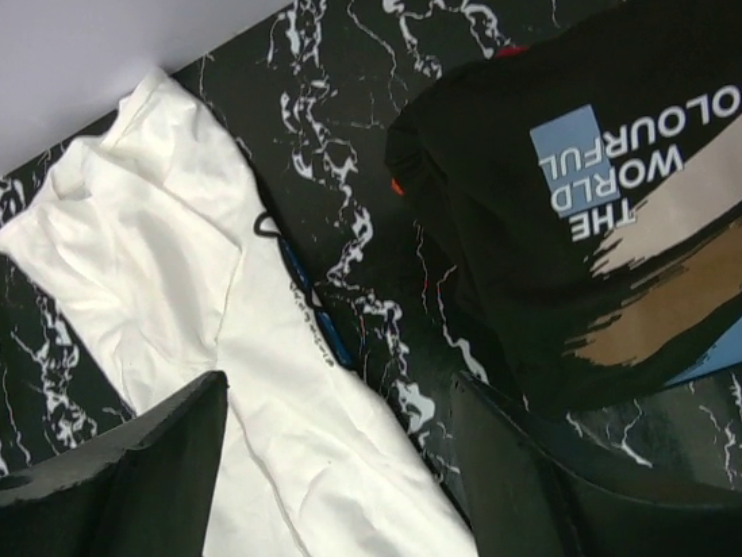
Prompt: In normalised coordinates running from -1 at the right edge to +1 at the left edge, is the black t-shirt @ [585, 171]'s horizontal coordinate negative or positive?
Response: Negative.

Prompt: Drag the black t-shirt @ [585, 171] horizontally toward the nearest side edge of the frame. Which of its sides is at the front, right or left?
Response: Right.

